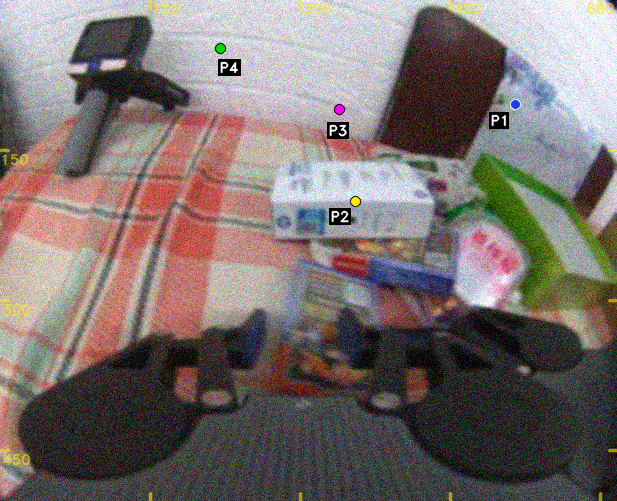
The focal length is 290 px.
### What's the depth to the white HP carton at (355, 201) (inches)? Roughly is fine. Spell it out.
Seven inches

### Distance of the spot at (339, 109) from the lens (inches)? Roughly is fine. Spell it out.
Fifteen inches

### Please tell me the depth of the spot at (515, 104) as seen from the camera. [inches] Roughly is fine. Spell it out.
Fourteen inches

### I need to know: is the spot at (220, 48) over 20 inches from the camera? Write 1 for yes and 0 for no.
0

